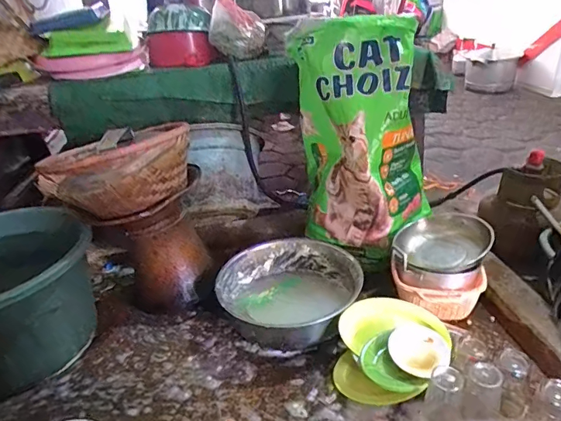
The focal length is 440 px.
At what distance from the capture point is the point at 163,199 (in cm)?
108.3

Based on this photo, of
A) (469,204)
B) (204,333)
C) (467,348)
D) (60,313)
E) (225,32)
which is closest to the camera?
(467,348)

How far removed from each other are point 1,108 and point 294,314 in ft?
3.422

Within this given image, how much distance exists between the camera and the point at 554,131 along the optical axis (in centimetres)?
233.7

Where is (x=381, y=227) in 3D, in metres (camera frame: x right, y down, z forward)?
(0.277, 0.046, 1.214)

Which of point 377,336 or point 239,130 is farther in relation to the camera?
point 239,130

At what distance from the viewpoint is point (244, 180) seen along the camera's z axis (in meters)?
1.461

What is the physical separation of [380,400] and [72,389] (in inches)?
28.07

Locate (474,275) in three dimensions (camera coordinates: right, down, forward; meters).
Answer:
(0.477, 0.159, 1.088)

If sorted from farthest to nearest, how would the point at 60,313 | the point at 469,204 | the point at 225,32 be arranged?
the point at 469,204 → the point at 225,32 → the point at 60,313

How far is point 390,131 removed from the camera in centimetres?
113.7

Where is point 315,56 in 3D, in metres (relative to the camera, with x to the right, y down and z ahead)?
(0.092, -0.404, 1.158)

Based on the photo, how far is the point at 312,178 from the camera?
143.0cm

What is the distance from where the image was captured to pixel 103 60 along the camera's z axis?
1343 millimetres

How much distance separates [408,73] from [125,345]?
1012mm

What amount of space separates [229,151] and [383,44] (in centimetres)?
56.5

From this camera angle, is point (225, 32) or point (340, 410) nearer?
point (340, 410)

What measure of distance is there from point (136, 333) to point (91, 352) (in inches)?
4.80

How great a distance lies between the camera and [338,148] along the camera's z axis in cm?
126.1

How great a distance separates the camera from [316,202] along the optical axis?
133.3 centimetres

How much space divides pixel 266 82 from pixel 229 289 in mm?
716

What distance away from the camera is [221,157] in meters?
1.393
